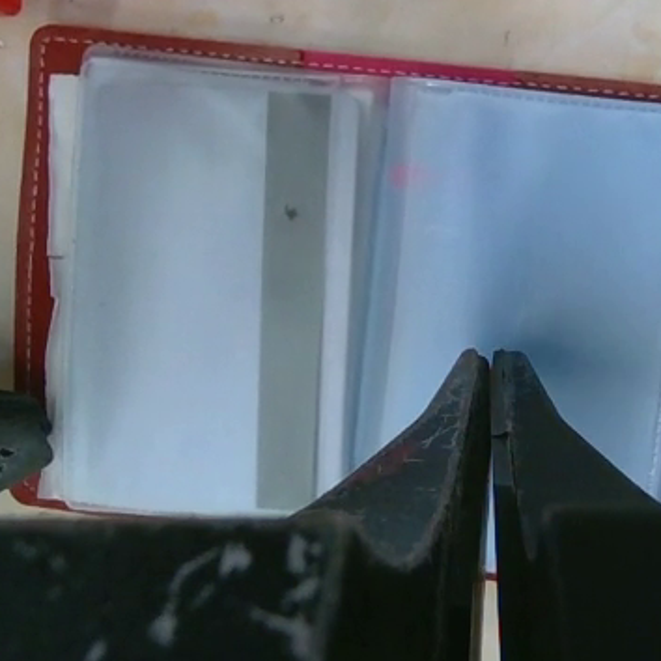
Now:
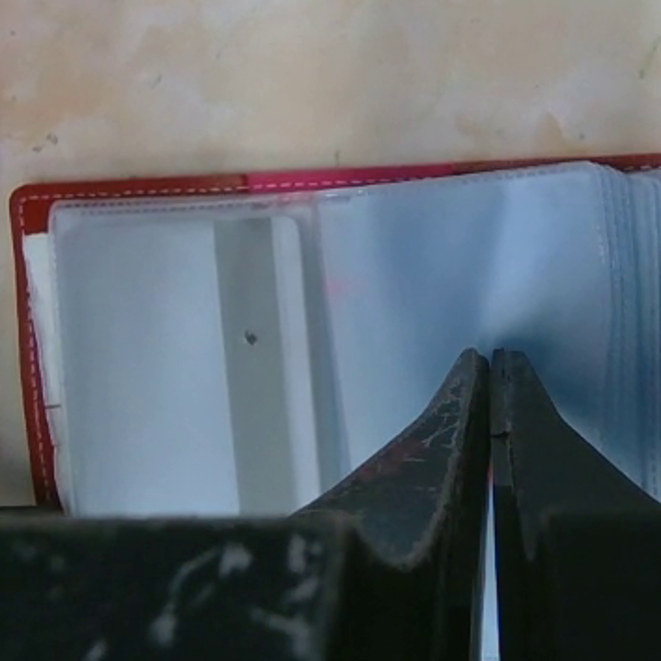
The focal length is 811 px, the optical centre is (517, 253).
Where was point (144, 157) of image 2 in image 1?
out of view
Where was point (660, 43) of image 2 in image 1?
out of view
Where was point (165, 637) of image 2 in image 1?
on the gripper
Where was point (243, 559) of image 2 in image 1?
on the gripper
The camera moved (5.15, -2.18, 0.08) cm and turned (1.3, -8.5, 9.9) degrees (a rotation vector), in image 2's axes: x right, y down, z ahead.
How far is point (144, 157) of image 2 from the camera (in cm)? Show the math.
Same point in image 1: out of view, so can't triangulate
Estimated depth ≈ 17.4 cm
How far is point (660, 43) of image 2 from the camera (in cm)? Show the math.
Same point in image 1: out of view, so can't triangulate
Estimated depth ≈ 14.9 cm
